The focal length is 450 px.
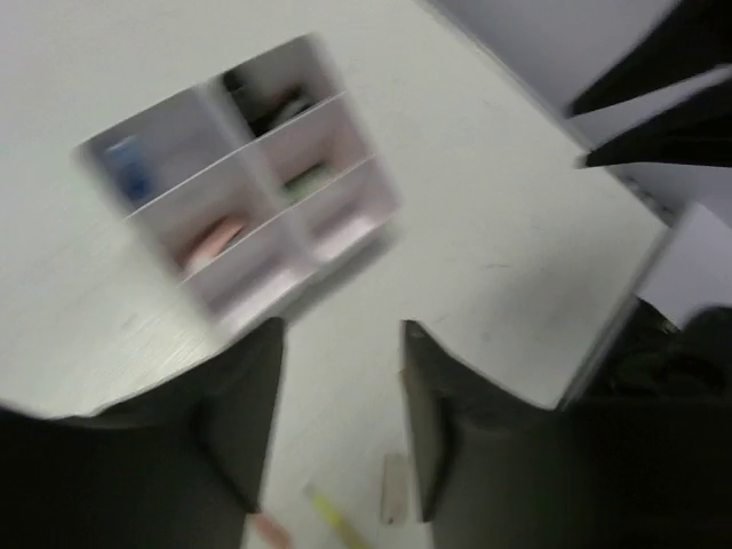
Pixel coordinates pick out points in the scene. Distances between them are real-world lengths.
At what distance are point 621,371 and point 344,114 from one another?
369 mm

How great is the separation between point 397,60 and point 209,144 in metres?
0.28

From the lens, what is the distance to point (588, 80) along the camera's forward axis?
1.845 feet

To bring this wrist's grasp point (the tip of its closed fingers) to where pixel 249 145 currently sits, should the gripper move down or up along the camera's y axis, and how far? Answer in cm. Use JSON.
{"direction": "up", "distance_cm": 11.3}

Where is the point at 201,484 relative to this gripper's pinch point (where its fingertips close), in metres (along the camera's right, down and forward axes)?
(-0.021, 0.017, -0.075)

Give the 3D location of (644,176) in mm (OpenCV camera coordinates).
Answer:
(379, -135, 587)

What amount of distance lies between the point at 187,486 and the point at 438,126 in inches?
19.77

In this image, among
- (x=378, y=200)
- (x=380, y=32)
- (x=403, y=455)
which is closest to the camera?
(x=403, y=455)

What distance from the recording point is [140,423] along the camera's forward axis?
0.200 ft

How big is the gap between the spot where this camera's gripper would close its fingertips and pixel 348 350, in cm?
26.7

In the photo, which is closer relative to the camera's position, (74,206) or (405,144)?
(74,206)

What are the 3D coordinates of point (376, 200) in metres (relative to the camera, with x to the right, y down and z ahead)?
(0.019, -0.074, 0.428)

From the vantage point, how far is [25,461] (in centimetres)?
4.0

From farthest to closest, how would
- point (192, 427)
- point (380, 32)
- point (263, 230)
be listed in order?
point (380, 32), point (263, 230), point (192, 427)

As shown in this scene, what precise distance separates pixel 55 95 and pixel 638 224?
2.116 feet

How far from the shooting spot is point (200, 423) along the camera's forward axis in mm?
73

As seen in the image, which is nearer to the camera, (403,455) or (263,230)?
(263,230)

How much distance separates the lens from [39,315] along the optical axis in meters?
0.36

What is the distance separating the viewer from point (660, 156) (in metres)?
0.22

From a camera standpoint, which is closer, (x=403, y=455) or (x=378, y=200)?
(x=403, y=455)

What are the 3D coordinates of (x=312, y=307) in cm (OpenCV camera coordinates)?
(-4.1, 2.6, 41.5)

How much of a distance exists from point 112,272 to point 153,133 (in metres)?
0.14

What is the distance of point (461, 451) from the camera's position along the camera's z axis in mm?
63

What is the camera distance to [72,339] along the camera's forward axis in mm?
360

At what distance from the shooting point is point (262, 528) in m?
0.35

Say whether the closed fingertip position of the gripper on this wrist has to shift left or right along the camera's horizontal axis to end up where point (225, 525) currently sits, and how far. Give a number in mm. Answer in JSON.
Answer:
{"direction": "left", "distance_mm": 20}

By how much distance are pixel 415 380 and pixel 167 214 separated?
0.889 feet
